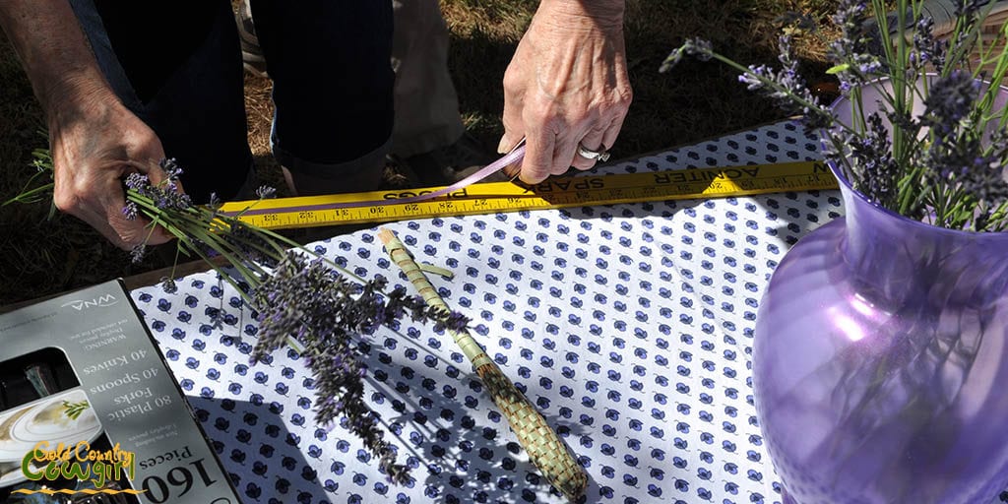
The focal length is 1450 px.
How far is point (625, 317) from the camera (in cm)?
123.2
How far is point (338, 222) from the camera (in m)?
1.322
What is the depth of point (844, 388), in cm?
93.8
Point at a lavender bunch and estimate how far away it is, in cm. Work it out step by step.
Location: (286, 296)
Edge pixels: (44, 163), (408, 470)
Span in pixels = sqrt((408 - 44)^2 + (470 - 163)^2) = 476 px
Physical span: about 32.0 cm
Distance = focal length * physical span / span in pixels = 1450 * 32.0 / 476 = 97.5 cm
